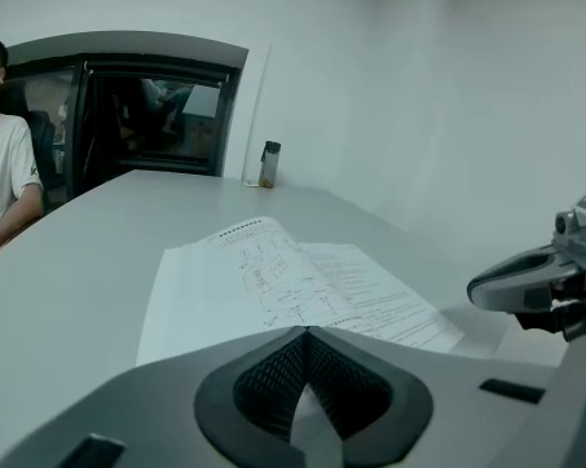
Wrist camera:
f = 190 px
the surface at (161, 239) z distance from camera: 11.0 inches.
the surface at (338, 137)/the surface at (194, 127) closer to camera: The surface at (338, 137).
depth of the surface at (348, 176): 39.6 inches.
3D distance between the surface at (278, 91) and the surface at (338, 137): 15.9 inches.
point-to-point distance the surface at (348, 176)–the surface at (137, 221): 37.4 inches.
